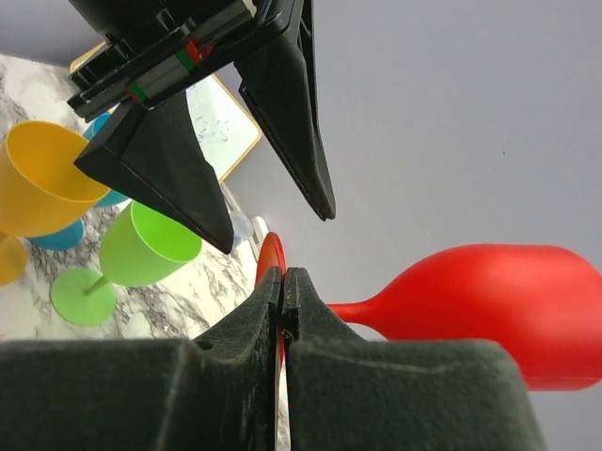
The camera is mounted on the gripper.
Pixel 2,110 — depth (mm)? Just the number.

478

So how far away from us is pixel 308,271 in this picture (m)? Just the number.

0.799

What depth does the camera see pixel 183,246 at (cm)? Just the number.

40.2

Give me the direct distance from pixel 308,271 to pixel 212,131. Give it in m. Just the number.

0.348

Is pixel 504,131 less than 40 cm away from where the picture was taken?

No.

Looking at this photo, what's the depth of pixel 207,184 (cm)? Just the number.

19.0

